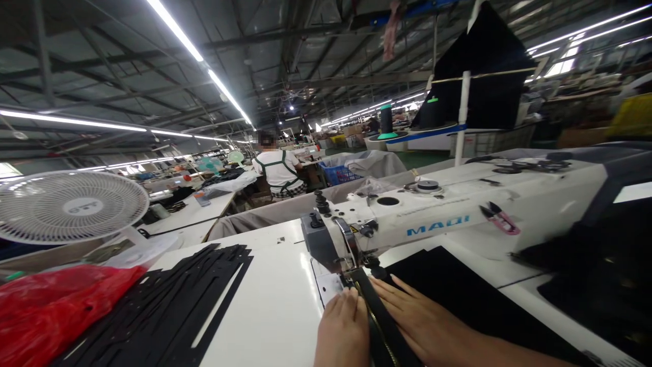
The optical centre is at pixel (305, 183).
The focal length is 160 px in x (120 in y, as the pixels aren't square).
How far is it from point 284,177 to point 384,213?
4.381 ft

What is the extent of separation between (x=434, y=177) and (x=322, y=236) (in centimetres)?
26.9

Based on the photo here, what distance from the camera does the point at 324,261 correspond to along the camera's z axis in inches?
9.03

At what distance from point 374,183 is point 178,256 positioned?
3.423ft

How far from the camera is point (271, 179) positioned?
5.016 ft

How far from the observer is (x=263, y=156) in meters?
1.51

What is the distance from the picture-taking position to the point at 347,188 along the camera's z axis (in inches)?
40.65

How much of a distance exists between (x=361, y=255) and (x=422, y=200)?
5.44 inches

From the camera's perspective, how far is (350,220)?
0.22 metres

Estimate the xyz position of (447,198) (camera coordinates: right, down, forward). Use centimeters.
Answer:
(20.3, 2.8, 22.7)

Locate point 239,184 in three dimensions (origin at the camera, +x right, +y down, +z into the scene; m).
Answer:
(-0.636, 0.009, 1.517)

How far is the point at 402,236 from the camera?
0.747ft

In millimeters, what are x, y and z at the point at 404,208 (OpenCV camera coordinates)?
(139, 47, 223)

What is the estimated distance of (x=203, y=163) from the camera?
243.3 centimetres

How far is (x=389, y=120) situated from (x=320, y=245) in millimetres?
538

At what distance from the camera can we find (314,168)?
7.690ft

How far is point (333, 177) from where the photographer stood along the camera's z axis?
1.54m

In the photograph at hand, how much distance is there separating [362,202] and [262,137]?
145.0 centimetres
